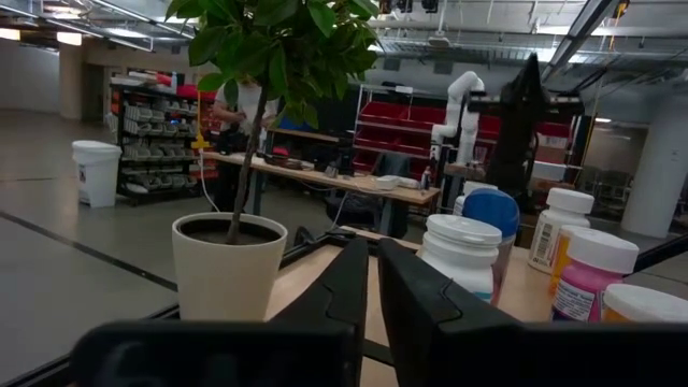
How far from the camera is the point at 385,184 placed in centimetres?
249.8

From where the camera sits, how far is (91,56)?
502.8cm

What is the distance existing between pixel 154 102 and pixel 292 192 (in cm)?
196.8

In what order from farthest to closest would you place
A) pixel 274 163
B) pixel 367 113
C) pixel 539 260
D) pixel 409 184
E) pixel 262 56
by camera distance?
1. pixel 367 113
2. pixel 274 163
3. pixel 409 184
4. pixel 539 260
5. pixel 262 56

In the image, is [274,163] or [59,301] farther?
[274,163]

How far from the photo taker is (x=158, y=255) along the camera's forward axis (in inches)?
95.55

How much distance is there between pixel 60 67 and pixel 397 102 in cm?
490.2

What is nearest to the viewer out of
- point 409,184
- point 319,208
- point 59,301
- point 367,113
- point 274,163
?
point 59,301

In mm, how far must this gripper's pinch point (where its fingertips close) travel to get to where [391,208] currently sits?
2569

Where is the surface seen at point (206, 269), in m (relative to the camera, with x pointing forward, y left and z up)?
(0.363, 0.146, -0.076)

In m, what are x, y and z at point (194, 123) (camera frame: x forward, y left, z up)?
(3.638, 1.598, 0.773)

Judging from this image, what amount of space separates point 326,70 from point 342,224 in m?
2.84

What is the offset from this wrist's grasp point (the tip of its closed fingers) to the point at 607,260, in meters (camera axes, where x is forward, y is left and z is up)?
(0.121, -0.165, -0.024)

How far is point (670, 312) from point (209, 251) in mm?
349

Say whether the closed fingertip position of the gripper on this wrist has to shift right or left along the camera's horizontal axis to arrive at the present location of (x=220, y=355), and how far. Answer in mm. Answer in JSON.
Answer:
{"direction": "left", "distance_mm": 22}

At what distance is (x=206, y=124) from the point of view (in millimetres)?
3671

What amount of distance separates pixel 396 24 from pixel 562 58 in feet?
7.07

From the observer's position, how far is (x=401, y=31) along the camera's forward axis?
485.8 centimetres

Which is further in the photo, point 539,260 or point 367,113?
point 367,113

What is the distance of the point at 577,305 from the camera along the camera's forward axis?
0.24 metres

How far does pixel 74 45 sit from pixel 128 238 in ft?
13.59

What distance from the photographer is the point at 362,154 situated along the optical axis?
4.79 metres

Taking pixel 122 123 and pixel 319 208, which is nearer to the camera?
pixel 122 123

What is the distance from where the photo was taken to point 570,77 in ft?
14.79

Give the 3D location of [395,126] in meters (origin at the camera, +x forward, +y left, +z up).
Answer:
(4.679, -0.655, 0.945)

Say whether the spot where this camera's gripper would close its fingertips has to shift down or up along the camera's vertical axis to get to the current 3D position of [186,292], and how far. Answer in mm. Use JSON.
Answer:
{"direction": "down", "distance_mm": 88}

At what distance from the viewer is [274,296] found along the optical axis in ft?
1.80
